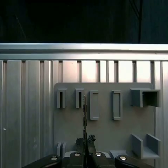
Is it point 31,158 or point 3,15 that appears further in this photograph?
point 3,15

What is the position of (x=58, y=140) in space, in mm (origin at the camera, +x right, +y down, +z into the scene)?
(-52, 117, 281)

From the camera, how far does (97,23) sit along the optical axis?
3.688 ft

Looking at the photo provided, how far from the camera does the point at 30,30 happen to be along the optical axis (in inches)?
42.48

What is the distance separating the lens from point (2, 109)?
279mm

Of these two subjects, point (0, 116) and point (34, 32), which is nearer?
point (0, 116)

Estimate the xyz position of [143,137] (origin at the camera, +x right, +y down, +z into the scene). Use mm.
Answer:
(123, 111, 294)

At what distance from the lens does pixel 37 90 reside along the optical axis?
11.27 inches

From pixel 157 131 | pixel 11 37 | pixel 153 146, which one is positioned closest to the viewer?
pixel 153 146

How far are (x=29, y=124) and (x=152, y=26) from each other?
123.7cm

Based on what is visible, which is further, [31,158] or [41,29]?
[41,29]

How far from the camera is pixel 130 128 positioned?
11.53 inches

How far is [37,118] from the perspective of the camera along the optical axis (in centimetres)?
28.4

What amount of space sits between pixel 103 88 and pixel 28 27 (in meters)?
1.032

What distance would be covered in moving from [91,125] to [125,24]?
1075mm

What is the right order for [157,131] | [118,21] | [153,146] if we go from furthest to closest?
[118,21] > [157,131] > [153,146]

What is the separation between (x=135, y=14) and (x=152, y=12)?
150 mm

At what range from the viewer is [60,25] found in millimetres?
1100

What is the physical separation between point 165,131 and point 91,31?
970 millimetres

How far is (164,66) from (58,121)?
255mm

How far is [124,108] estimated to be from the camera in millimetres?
293

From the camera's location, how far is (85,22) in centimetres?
111.7

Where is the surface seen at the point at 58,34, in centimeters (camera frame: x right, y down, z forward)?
(-20.2, -39.6, 109.5)
